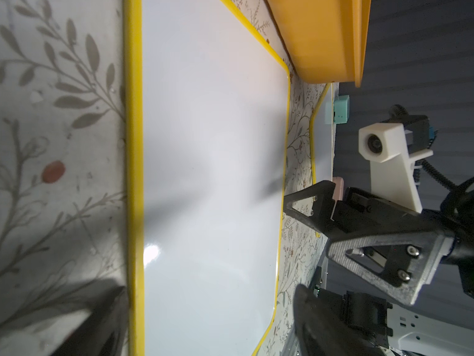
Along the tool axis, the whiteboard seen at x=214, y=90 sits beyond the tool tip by 3.4 in.
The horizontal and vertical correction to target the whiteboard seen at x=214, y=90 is 0.1 in to the right and 2.9 in up.
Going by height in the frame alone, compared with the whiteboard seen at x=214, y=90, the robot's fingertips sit lower.
